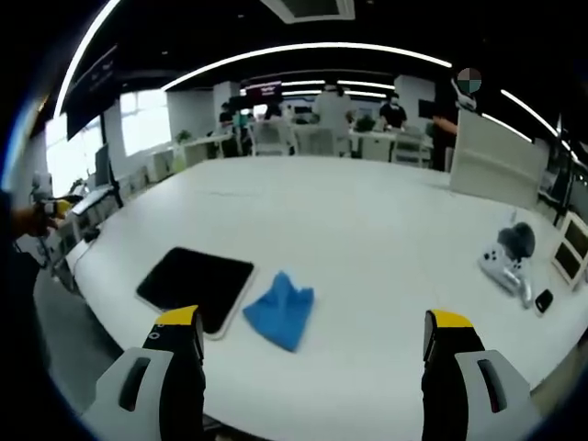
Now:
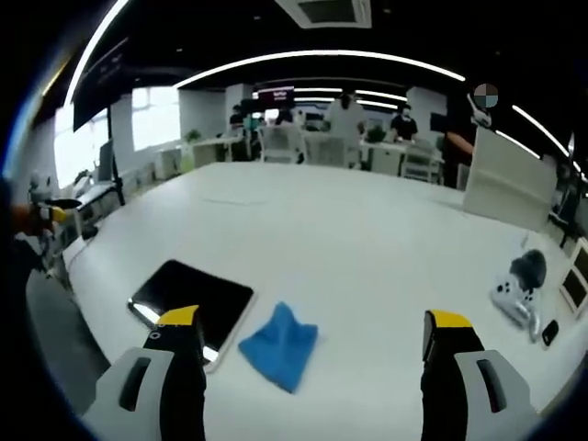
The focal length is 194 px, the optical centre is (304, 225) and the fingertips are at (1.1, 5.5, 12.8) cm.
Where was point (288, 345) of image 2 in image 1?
[288, 308]
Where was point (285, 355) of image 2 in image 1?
[285, 317]
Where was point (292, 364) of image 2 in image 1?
[292, 325]
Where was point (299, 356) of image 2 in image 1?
[297, 317]
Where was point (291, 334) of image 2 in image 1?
[289, 299]
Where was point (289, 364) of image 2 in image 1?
[289, 325]
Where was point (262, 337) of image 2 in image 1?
[263, 302]
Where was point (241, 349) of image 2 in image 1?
[245, 314]
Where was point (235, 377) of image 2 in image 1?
[240, 340]
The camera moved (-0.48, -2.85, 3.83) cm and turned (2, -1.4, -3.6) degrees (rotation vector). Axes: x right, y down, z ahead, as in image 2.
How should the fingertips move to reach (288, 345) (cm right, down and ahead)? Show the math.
Same point in image 1: (288, 308)
Lens distortion: too large to triangulate
Estimated depth ≈ 21.2 cm
Right of the camera ≈ -2.0 cm
Down from the camera ≈ 15.3 cm
From the fingertips = (right, down, depth) - fingertips = (-2.0, 15.3, 21.2) - (1.1, 5.5, 12.8) = (-3.1, 9.8, 8.4) cm
Between the fingers? no
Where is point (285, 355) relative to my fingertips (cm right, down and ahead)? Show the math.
Same point in image 1: (285, 317)
Lens distortion: too large to triangulate
Estimated depth ≈ 20.0 cm
Right of the camera ≈ -2.4 cm
Down from the camera ≈ 16.0 cm
From the fingertips = (right, down, depth) - fingertips = (-2.4, 16.0, 20.0) - (1.1, 5.5, 12.8) = (-3.5, 10.5, 7.2) cm
Between the fingers? no
